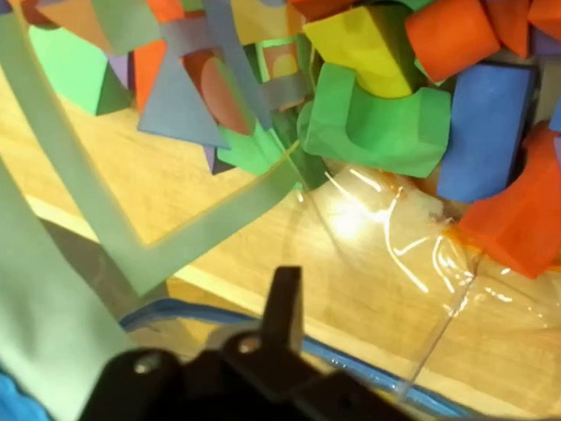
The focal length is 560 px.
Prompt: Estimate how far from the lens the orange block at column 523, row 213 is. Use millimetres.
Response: 271

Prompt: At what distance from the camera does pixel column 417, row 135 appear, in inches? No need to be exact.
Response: 12

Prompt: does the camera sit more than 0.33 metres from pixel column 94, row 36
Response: no

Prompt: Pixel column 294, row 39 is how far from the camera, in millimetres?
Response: 312

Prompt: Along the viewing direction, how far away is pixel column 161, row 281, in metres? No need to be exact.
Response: 0.23

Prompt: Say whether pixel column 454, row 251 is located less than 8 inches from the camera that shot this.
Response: no

